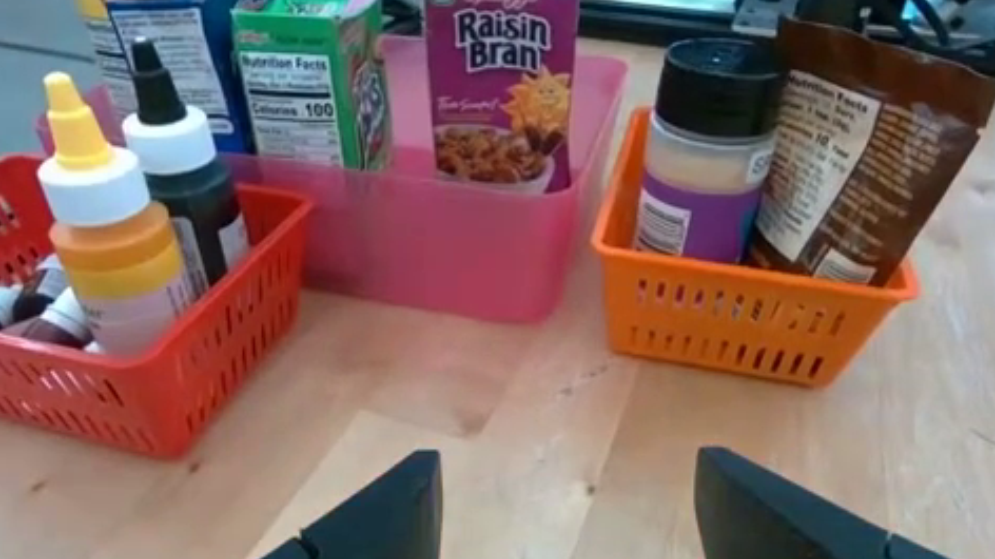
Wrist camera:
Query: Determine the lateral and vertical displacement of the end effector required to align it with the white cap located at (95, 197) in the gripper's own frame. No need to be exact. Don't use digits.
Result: left five inches / up one inch
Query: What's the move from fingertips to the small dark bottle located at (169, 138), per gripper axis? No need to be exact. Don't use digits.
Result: left five inches / up two inches / forward six inches
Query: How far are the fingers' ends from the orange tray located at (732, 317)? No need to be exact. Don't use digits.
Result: seven inches
